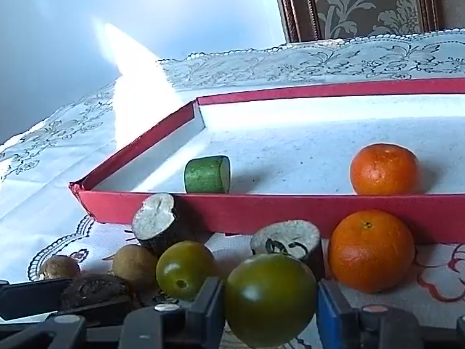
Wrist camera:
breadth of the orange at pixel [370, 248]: 42 mm
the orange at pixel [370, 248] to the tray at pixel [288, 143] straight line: 206 mm
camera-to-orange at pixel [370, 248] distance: 209 mm
